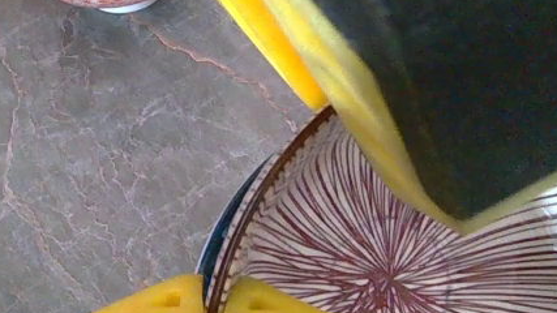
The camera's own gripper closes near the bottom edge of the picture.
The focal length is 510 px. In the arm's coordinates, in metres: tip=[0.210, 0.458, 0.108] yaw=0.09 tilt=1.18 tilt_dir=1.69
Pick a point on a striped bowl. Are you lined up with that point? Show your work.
Striped bowl: at (517, 308)
Where the gripper would land if lowered straight down: (223, 306)
Offset right in the picture ≈ 0.070 m
Offset up in the picture ≈ 0.012 m
Picture right, in the arm's axes = (cos(yaw), sin(yaw)) = (cos(0.09), sin(0.09)) = (0.996, 0.090)
Picture up, in the arm's axes = (-sin(yaw), cos(yaw)) = (-0.090, 0.996)
Move = offset right · picture right + offset up · picture up = 0.070 · (0.996, 0.090) + 0.012 · (-0.090, 0.996) = (0.069, 0.018) m
Goal = tip + move = (0.210, 0.458) + (0.069, 0.018) = (0.279, 0.476) m
Distance to move = √(0.069² + 0.018²) = 0.071 m
Lined up (within 0.02 m)? 0.071 ≥ 0.02, so no
